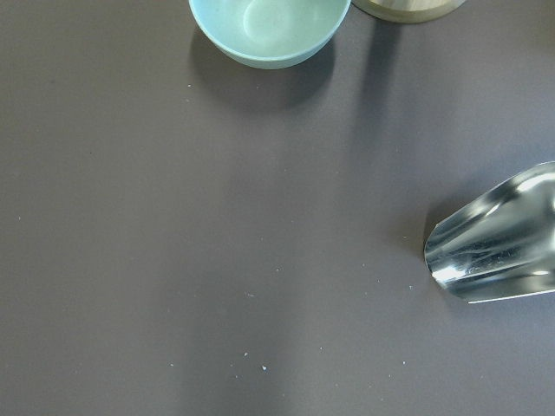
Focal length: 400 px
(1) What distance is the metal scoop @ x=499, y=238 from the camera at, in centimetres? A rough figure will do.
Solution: Its depth is about 32 cm.
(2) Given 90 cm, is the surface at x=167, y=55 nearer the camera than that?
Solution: Yes
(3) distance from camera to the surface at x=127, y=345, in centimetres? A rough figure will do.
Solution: The surface at x=127, y=345 sits about 35 cm away.
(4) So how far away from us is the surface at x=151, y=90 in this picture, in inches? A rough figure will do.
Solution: Its depth is about 15 in.
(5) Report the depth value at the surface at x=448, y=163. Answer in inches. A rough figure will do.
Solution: That's 14 in.
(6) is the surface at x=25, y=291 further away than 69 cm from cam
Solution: No
